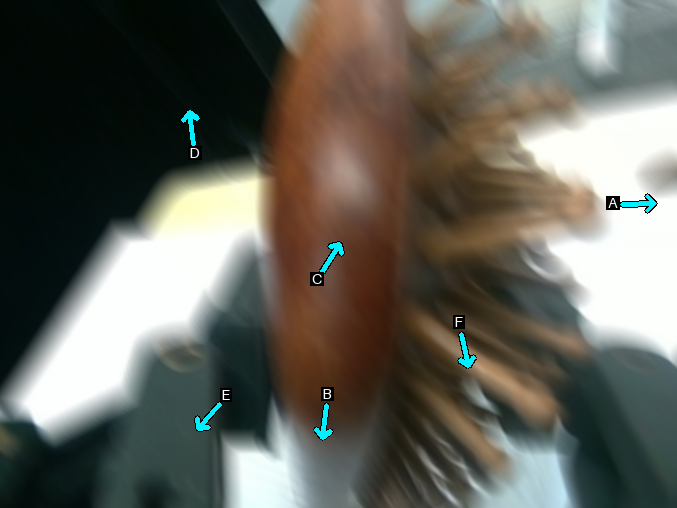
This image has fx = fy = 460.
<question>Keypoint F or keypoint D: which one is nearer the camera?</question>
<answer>keypoint F</answer>
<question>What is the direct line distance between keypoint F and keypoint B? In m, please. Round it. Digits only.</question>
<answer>0.02</answer>
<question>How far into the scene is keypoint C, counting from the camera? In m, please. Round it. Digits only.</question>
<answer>0.05</answer>
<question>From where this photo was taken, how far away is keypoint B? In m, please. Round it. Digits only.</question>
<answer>0.06</answer>
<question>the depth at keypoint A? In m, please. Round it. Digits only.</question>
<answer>0.25</answer>
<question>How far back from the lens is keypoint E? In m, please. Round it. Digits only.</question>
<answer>0.06</answer>
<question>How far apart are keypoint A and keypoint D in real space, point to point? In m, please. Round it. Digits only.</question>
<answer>1.36</answer>
